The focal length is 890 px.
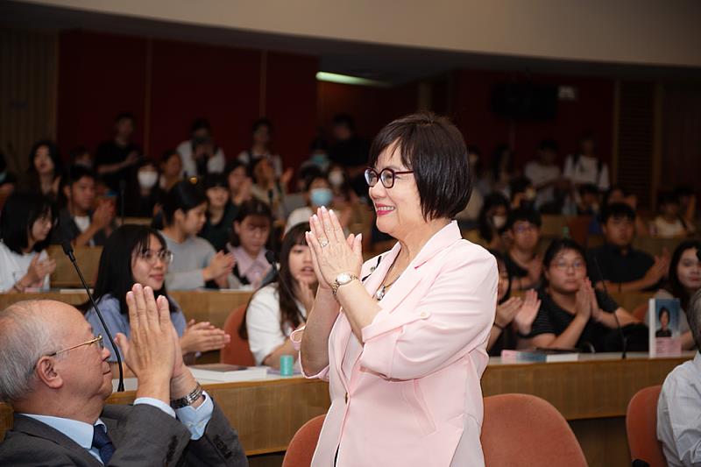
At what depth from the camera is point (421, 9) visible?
809 centimetres

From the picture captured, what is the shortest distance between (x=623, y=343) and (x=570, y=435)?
1.28 metres

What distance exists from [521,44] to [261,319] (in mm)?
5594

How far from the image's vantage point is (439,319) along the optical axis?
1.66m

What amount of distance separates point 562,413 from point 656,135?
28.9ft

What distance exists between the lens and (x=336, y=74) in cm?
1130

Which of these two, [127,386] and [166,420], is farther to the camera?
[127,386]

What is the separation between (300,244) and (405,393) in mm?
1914

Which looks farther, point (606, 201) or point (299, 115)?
point (299, 115)

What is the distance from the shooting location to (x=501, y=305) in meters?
3.73

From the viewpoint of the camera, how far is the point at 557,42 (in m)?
8.45

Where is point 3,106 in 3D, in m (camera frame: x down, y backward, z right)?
(-1.28, -8.99, -3.50)

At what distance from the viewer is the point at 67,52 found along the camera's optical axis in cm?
888

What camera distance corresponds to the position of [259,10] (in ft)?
25.0

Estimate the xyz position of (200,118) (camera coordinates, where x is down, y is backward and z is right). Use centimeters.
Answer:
(-117, -908, -153)

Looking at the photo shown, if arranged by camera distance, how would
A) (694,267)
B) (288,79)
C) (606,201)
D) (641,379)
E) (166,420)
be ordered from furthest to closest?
(288,79)
(606,201)
(694,267)
(641,379)
(166,420)

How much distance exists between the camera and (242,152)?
382 inches

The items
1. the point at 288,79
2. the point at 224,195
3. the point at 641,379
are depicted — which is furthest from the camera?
the point at 288,79

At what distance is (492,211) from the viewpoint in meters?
6.57

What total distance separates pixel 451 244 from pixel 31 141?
26.8 feet

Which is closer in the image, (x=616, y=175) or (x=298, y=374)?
(x=298, y=374)

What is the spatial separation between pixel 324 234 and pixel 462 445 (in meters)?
0.49

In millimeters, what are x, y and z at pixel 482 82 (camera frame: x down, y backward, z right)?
(-1777, -10500, 1555)
